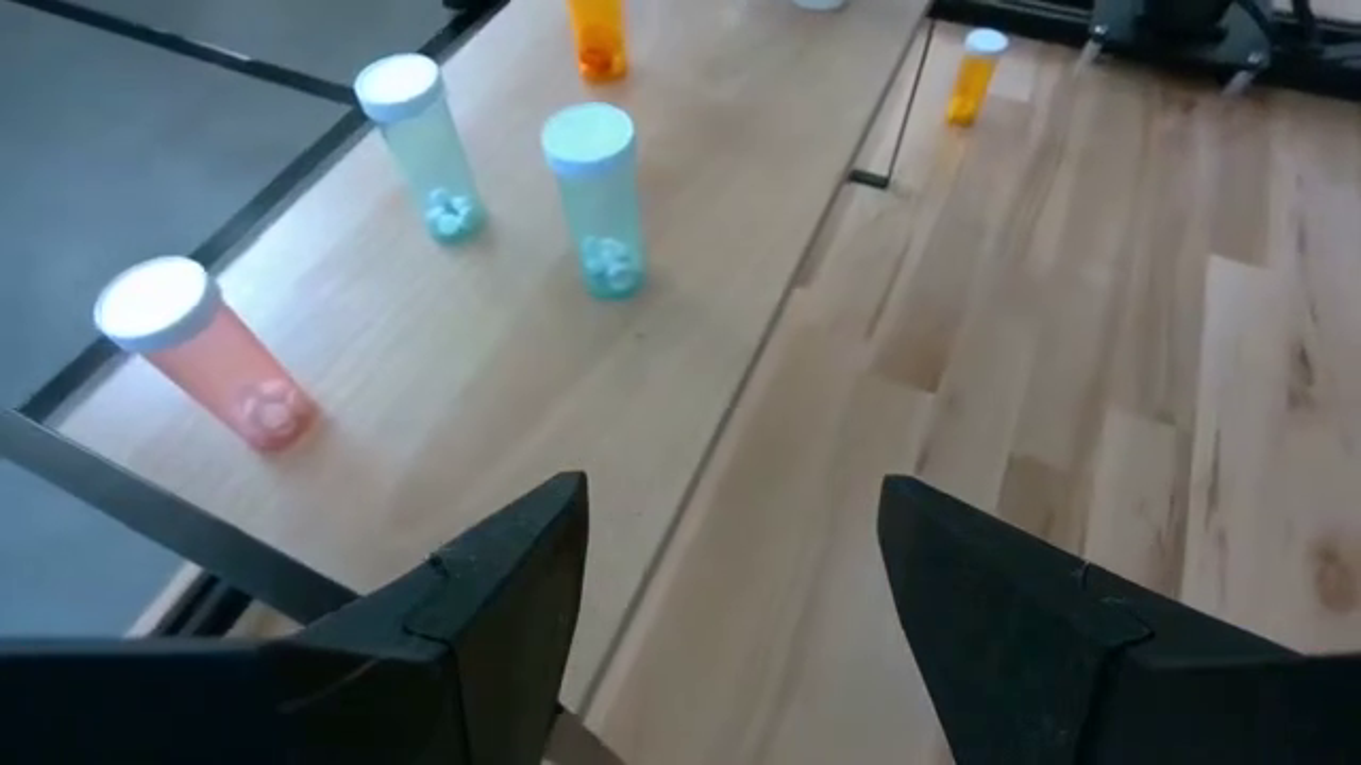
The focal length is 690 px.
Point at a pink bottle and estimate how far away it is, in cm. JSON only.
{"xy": [203, 351], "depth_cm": 17.2}
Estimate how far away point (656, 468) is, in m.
0.20
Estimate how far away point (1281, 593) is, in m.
0.32
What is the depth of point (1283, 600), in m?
0.32
